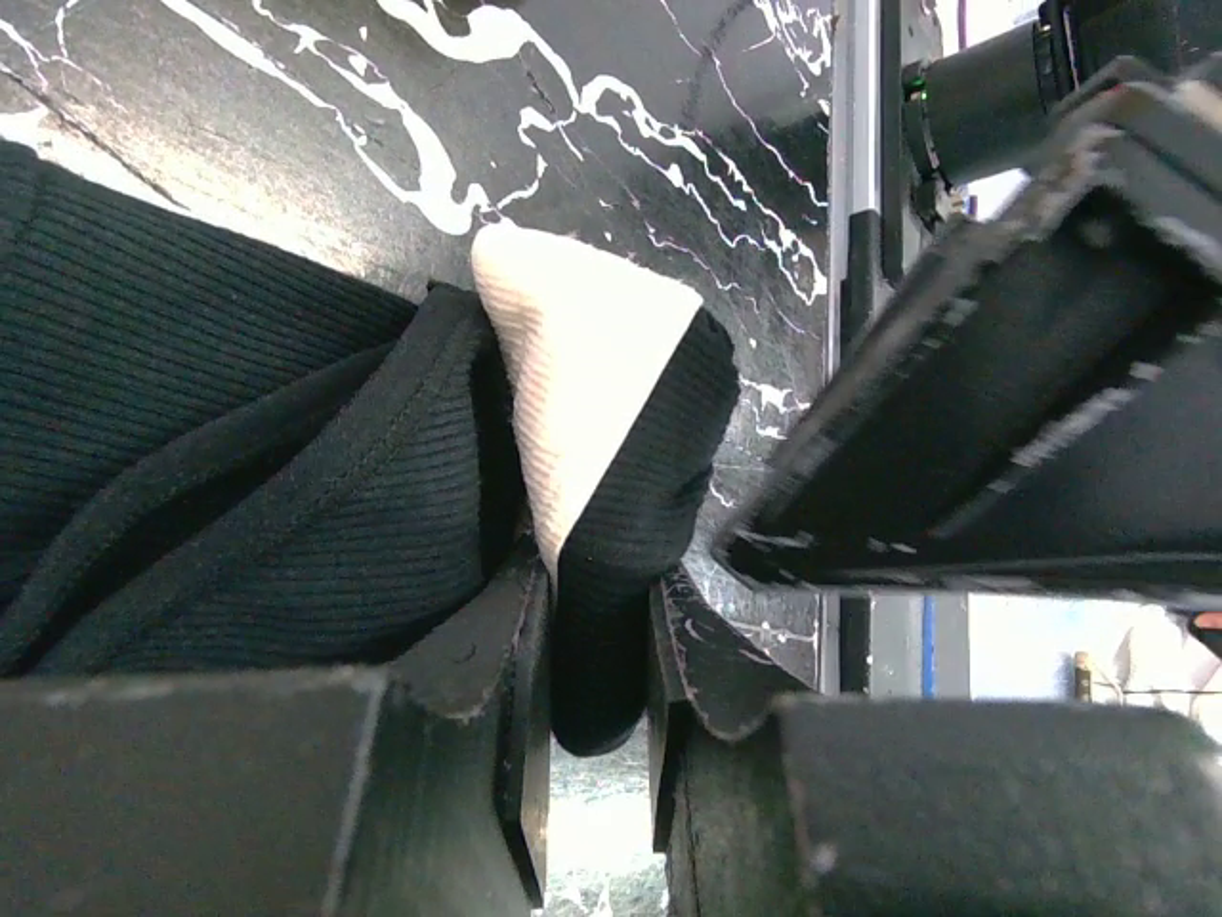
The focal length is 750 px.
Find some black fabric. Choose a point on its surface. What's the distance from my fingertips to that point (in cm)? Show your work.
Where the fingertips would meet: pixel (604, 562), depth: about 14.9 cm
Black fabric: pixel (631, 535), depth: about 12.0 cm
Ahead = object depth - fingertip depth = 12.0 - 14.9 = -2.9 cm
Right of the fingertips: about 0.5 cm
Down from the fingertips: about -0.8 cm
Total distance = sqrt(ahead^2 + right^2 + down^2) = sqrt((-2.9)^2 + 0.5^2 + (-0.8)^2) = 3.0 cm
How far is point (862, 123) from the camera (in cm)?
34.3
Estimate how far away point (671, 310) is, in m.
0.122
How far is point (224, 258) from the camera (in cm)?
10.8
